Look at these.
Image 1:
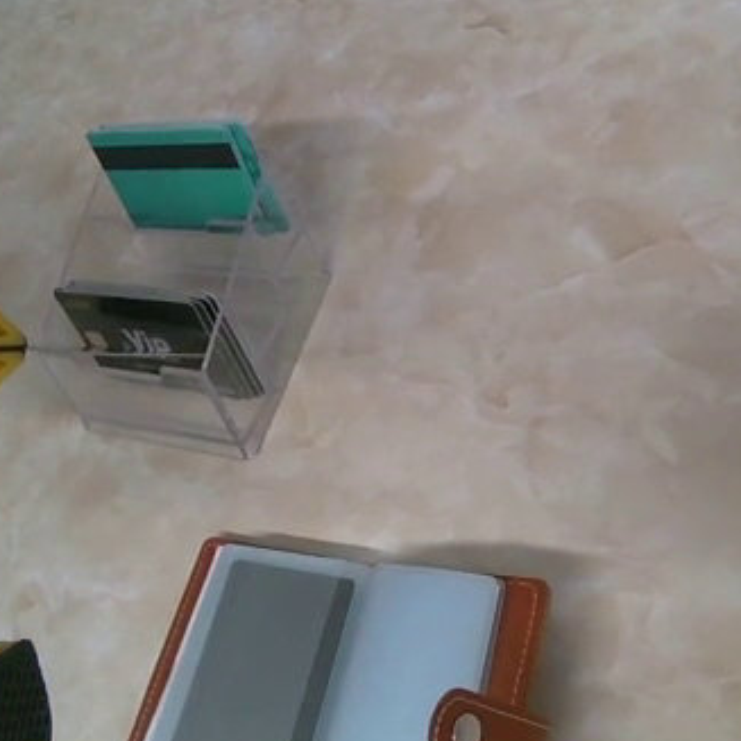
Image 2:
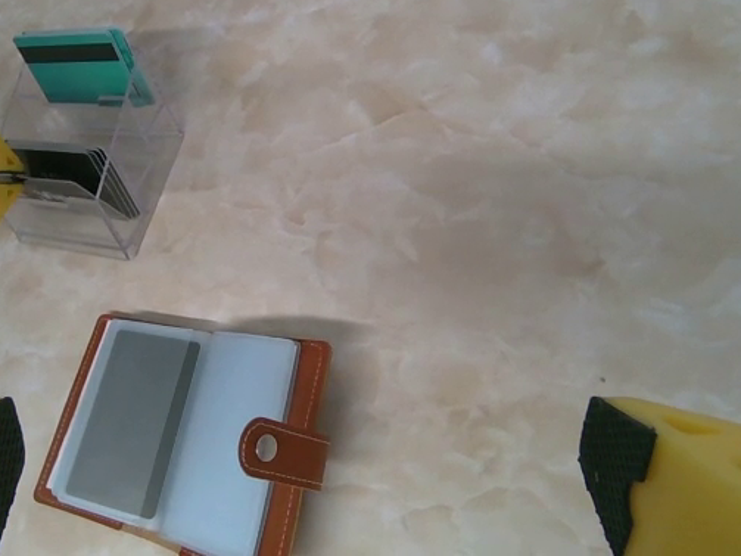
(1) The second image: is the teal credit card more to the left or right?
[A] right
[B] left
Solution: B
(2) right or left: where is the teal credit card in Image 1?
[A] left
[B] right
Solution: A
